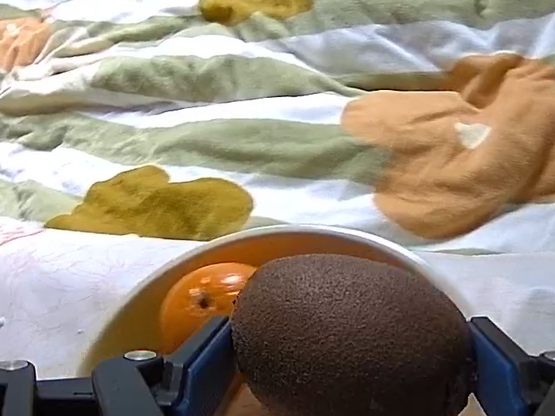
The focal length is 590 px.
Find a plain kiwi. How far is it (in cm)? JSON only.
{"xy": [347, 346], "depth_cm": 11.4}
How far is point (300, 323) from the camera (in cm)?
11.8
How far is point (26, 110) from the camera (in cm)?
84.9
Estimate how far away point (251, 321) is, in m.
0.124
